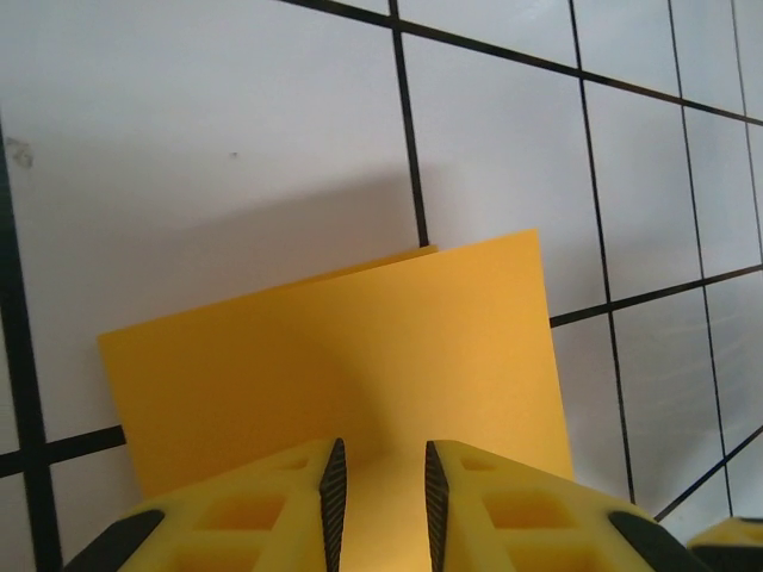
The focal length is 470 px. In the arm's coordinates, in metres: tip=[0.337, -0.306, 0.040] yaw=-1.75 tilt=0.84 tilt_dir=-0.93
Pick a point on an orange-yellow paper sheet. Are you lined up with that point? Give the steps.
Orange-yellow paper sheet: pixel (388, 358)
Spot straight below the gripper: (359, 451)
Gap right in the image ≈ 0.004 m
Gap up in the image ≈ 0.020 m
Image right, in the arm's axes = (cos(yaw), sin(yaw)) = (cos(-1.75), sin(-1.75)) = (-0.178, -0.984)
Image up, in the arm's axes = (-sin(yaw), cos(yaw)) = (0.984, -0.178)
Move = gap right × image right + gap up × image up = 0.004 × (-0.178, -0.984) + 0.020 × (0.984, -0.178) = (0.019, -0.007) m
New position = tip + move = (0.337, -0.306) + (0.019, -0.007) = (0.356, -0.313) m
Length of the move = √(0.019² + (-0.007)²) = 0.02025 m
Lined up (within 0.02 m)? 0.02025 ≥ 0.02, so no
